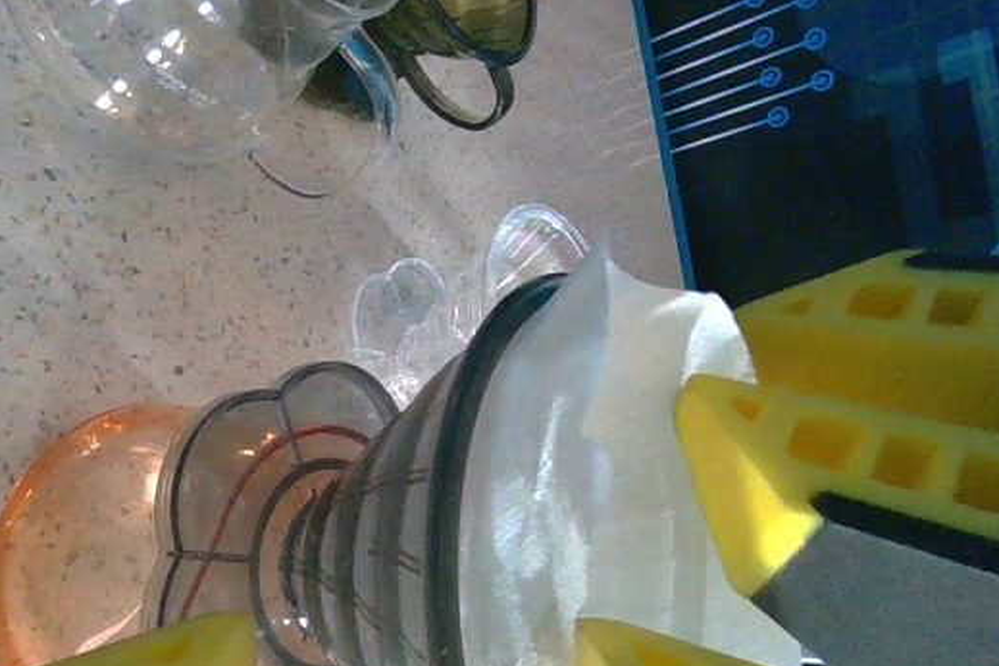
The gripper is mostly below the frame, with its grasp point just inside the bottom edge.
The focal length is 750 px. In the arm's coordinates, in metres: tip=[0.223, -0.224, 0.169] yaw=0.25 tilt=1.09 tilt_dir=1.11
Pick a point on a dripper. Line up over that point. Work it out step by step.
Dripper: pixel (380, 555)
Going straight down, the gripper lands at: (408, 655)
Gap right in the picture ≈ 0.010 m (measured in the arm's xy plane; from this camera angle, the point appears left of the landing spot)
Gap up in the picture ≈ 0.013 m
Picture right, in the arm's axes = (cos(yaw), sin(yaw)) = (cos(0.25), sin(0.25)) = (0.969, 0.247)
Picture up, in the arm's axes = (-sin(yaw), cos(yaw)) = (-0.247, 0.969)
Move = gap right × picture right + gap up × picture up = 0.010 × (0.969, 0.247) + 0.013 × (-0.247, 0.969) = (0.006, 0.015) m
New position = tip + move = (0.223, -0.224) + (0.006, 0.015) = (0.229, -0.209) m
Distance to move = √(0.006² + 0.015²) = 0.016 m
Lined up before the move (within 0.02 m)? 0.016 < 0.02, so yes
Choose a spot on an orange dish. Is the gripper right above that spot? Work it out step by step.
Orange dish: pixel (72, 534)
Going straight down, the gripper lands at: (408, 655)
Gap right in the picture ≈ 0.036 m (measured in the arm's xy plane; from this camera angle, the point appears left of the landing spot)
Gap up in the picture ≈ 0.022 m
Picture right, in the arm's axes = (cos(yaw), sin(yaw)) = (cos(0.25), sin(0.25)) = (0.969, 0.247)
Picture up, in the arm's axes = (-sin(yaw), cos(yaw)) = (-0.247, 0.969)
Move = gap right × picture right + gap up × picture up = 0.036 × (0.969, 0.247) + 0.022 × (-0.247, 0.969) = (0.029, 0.030) m
New position = tip + move = (0.223, -0.224) + (0.029, 0.030) = (0.252, -0.194) m
Distance to move = √(0.029² + 0.030²) = 0.042 m
Lined up (within 0.02 m)? 0.042 ≥ 0.02, so no
